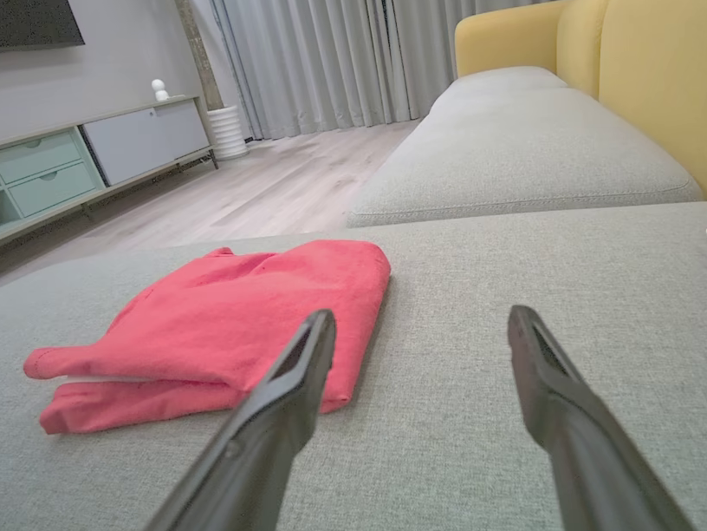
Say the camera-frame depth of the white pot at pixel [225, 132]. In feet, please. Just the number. 11.2
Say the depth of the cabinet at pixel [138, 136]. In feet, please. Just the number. 8.5
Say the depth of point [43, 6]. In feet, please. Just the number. 7.9
